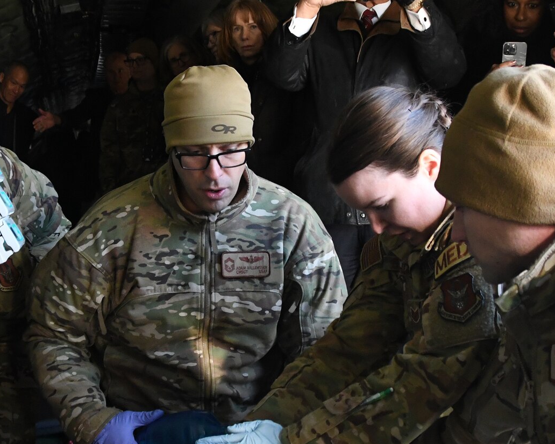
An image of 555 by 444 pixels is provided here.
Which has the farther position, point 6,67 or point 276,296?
point 6,67

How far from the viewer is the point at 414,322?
1.98 m

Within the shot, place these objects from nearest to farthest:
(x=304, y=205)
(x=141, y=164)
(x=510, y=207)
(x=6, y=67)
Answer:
1. (x=510, y=207)
2. (x=304, y=205)
3. (x=141, y=164)
4. (x=6, y=67)

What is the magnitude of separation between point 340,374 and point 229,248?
586 millimetres

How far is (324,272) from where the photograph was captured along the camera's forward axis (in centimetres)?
258

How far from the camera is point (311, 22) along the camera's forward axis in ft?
11.1

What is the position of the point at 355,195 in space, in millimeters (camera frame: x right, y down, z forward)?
(163, -55, 1852)

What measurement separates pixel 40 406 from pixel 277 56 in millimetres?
1621

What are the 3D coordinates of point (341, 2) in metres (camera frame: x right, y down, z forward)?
(0.31, -1.06, 4.35)

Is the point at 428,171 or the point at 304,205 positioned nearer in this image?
the point at 428,171

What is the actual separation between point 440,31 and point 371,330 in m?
1.53

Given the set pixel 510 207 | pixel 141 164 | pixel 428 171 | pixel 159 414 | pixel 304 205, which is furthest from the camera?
pixel 141 164

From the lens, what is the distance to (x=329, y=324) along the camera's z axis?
241cm

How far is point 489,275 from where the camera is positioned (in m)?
1.42

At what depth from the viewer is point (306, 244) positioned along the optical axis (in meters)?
2.60

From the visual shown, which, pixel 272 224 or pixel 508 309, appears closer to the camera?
pixel 508 309

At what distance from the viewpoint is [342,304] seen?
2618 millimetres

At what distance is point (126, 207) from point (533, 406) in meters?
1.47

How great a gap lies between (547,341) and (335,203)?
6.93ft

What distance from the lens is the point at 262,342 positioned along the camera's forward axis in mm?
2591

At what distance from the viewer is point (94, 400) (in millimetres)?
2362

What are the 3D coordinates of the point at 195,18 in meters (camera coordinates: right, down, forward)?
(-0.50, -1.25, 5.60)

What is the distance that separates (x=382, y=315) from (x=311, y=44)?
5.70 ft
